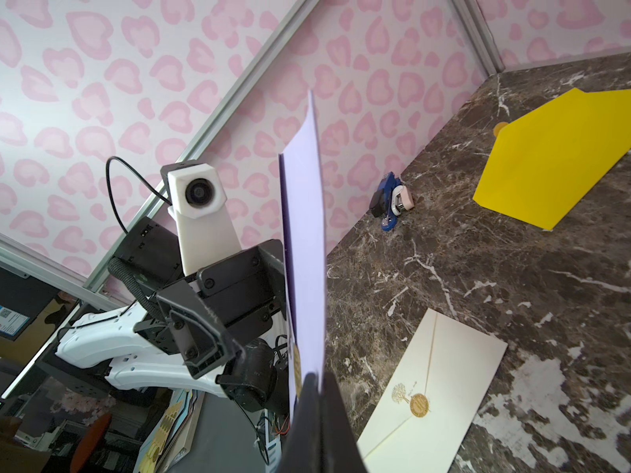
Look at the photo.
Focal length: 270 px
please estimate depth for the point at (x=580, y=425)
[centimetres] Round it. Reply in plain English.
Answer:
Looking through the camera, the point at (x=580, y=425) is about 23 centimetres away.
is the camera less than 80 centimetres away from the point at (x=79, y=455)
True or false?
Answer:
False.
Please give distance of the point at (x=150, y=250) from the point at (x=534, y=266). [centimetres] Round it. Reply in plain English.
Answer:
The straight-line distance between the point at (x=150, y=250) and the point at (x=534, y=266) is 43 centimetres.
